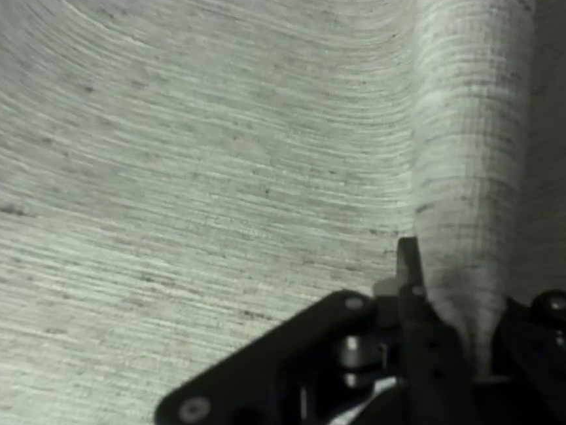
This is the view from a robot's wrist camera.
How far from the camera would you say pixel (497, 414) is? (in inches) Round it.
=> 3 in
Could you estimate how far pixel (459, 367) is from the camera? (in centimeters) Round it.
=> 9 cm
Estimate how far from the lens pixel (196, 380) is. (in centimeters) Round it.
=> 10 cm
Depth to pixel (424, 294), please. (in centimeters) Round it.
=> 12 cm
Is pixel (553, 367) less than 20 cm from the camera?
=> yes
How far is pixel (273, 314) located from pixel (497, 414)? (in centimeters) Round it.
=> 11 cm
